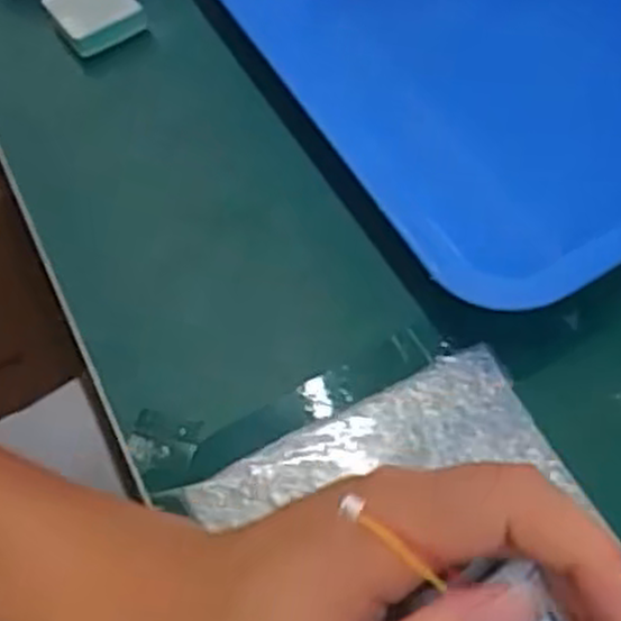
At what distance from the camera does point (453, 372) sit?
337 mm

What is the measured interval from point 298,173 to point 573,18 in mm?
216

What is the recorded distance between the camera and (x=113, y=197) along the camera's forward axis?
0.421 meters

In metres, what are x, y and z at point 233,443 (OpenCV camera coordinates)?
(-0.028, 0.049, 0.339)

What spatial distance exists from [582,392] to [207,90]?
23.3cm

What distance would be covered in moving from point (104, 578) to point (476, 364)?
5.94 inches

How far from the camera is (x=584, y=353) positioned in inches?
12.85

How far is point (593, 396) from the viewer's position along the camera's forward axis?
1.061 feet

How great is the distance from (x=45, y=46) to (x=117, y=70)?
44 millimetres

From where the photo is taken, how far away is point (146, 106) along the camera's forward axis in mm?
444

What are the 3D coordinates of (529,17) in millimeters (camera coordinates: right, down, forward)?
(128, -172, 489)

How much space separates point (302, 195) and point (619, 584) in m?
0.232

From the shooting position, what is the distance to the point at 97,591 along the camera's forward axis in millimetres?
260

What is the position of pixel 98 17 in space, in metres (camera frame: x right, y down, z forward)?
(-0.106, -0.148, 0.450)

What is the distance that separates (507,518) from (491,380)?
12.5 centimetres

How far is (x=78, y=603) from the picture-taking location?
0.849 feet

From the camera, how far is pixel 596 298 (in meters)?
0.323

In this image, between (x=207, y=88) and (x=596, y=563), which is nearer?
(x=596, y=563)

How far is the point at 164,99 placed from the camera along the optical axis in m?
0.441
